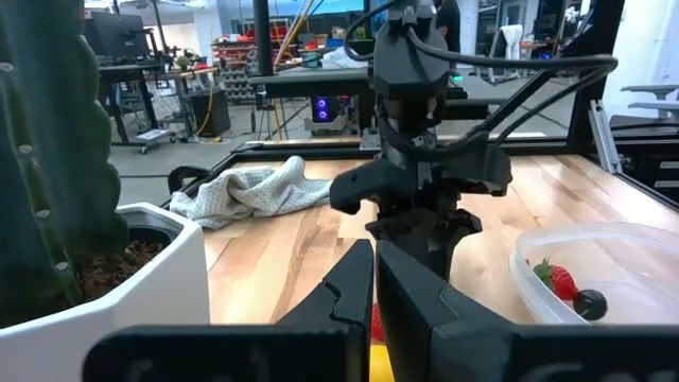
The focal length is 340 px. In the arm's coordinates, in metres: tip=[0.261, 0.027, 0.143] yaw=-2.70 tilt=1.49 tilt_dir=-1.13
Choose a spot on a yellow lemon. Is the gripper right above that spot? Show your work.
Yellow lemon: pixel (380, 365)
Going straight down, the gripper lands: below the picture
Gap right in the picture: about 0.008 m
Gap up in the picture: about 0.084 m
Picture right, in the arm's axes = (cos(yaw), sin(yaw)) = (cos(-2.70), sin(-2.70)) = (-0.904, -0.427)
Picture up, in the arm's axes = (-sin(yaw), cos(yaw)) = (0.427, -0.904)
Move = gap right * picture right + gap up * picture up = 0.008 * (-0.904, -0.427) + 0.084 * (0.427, -0.904) = (0.029, -0.079) m
Target = tip + move = (0.261, 0.027) + (0.029, -0.079) = (0.290, -0.052) m
Length of the move = sqrt(0.029^2 + (-0.079)^2) = 0.084 m
Lined up (within 0.02 m)? 0.084 >= 0.02, so no
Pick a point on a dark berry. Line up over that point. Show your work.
Dark berry: pixel (590, 306)
Going straight down, the gripper lands: below the picture
Gap right in the picture: about 0.198 m
Gap up in the picture: about 0.141 m
Picture right, in the arm's axes = (cos(yaw), sin(yaw)) = (cos(-2.70), sin(-2.70)) = (-0.904, -0.427)
Picture up, in the arm's axes = (-sin(yaw), cos(yaw)) = (0.427, -0.904)
Move = gap right * picture right + gap up * picture up = 0.198 * (-0.904, -0.427) + 0.141 * (0.427, -0.904) = (-0.119, -0.212) m
Target = tip + move = (0.261, 0.027) + (-0.119, -0.212) = (0.142, -0.185) m
Length of the move = sqrt((-0.119)^2 + (-0.212)^2) = 0.243 m
Lined up to begin with (within 0.02 m)? 0.243 >= 0.02, so no
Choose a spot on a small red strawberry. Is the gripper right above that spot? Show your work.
Small red strawberry: pixel (555, 276)
Going straight down, the gripper lands: below the picture
Gap right in the picture: about 0.191 m
Gap up in the picture: about 0.183 m
Picture right, in the arm's axes = (cos(yaw), sin(yaw)) = (cos(-2.70), sin(-2.70)) = (-0.904, -0.427)
Picture up, in the arm's axes = (-sin(yaw), cos(yaw)) = (0.427, -0.904)
Move = gap right * picture right + gap up * picture up = 0.191 * (-0.904, -0.427) + 0.183 * (0.427, -0.904) = (-0.095, -0.247) m
Target = tip + move = (0.261, 0.027) + (-0.095, -0.247) = (0.166, -0.220) m
Length of the move = sqrt((-0.095)^2 + (-0.247)^2) = 0.265 m
Lined up (within 0.02 m)? 0.265 >= 0.02, so no
